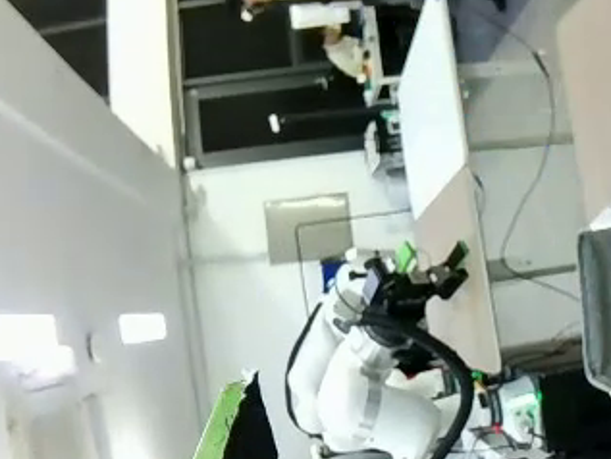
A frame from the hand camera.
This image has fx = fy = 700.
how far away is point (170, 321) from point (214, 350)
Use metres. 0.65
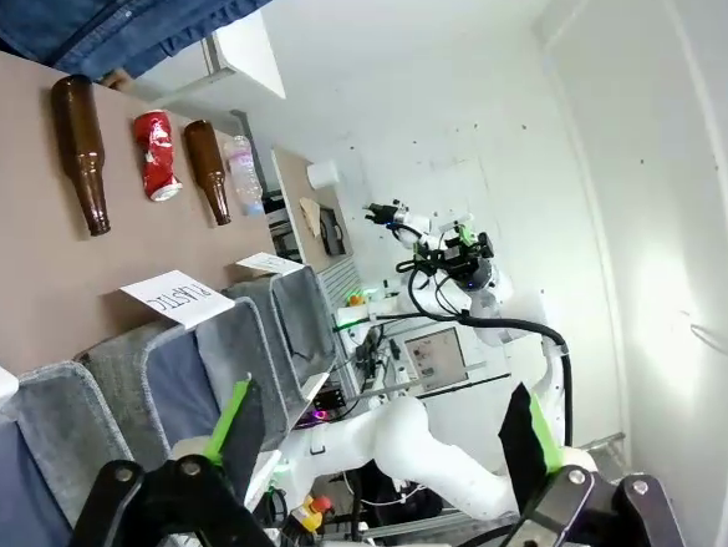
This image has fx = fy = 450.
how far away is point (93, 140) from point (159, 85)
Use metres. 2.31
